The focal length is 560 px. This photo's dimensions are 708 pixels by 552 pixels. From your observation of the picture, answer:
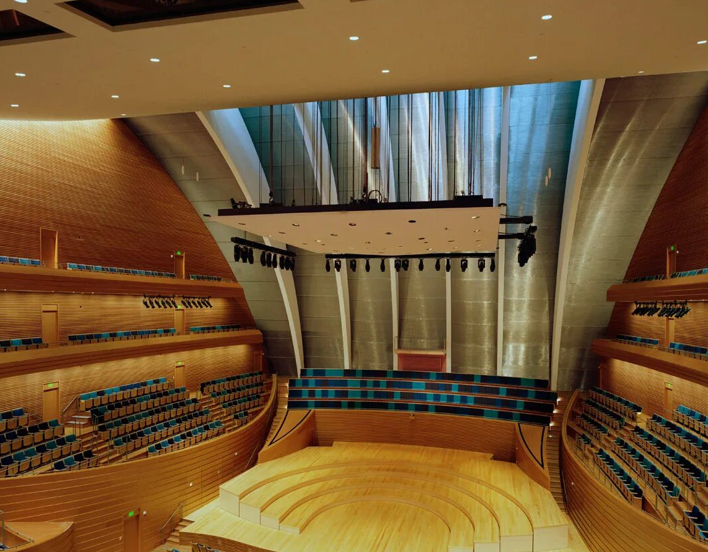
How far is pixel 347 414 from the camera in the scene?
18266mm

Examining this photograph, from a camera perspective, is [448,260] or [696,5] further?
[448,260]

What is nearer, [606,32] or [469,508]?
[606,32]

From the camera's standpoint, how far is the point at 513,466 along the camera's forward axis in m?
15.5

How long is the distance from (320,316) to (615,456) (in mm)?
12169

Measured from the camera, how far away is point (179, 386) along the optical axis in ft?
60.2

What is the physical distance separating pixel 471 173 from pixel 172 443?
1108 cm

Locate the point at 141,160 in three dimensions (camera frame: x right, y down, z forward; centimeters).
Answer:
(-612, -329, 1727)

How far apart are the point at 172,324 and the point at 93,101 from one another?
1044 centimetres

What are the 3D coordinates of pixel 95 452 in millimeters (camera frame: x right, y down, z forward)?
(-5945, 4131, 13171)

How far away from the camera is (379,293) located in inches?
831

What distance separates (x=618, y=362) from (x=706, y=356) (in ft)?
18.8

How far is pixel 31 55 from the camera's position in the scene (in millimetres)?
7571

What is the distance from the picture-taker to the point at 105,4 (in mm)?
6718

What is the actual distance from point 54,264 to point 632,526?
46.0ft

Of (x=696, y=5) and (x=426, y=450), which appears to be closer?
(x=696, y=5)

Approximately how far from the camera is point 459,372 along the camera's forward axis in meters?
20.7

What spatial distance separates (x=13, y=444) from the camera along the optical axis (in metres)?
11.9

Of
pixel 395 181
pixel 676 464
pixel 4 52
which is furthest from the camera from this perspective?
pixel 395 181

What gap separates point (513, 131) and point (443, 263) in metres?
4.55

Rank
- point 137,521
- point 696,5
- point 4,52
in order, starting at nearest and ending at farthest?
point 696,5 < point 4,52 < point 137,521

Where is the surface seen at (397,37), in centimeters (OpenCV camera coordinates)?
(53, -276, 681)

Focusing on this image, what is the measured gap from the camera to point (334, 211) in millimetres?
9521
